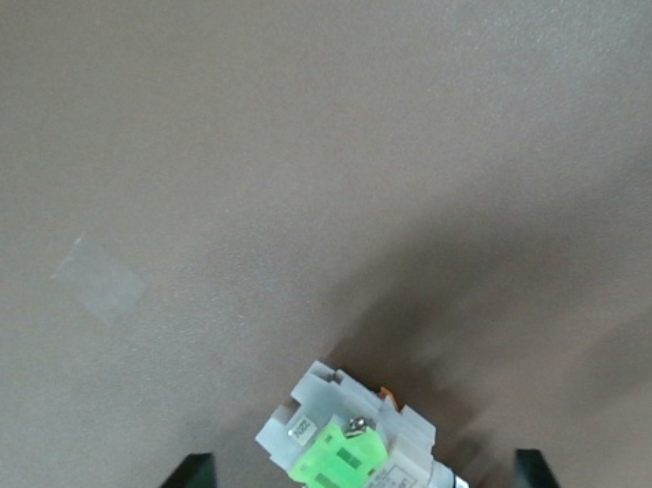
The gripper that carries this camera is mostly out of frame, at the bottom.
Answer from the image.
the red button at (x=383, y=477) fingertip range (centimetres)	0.6
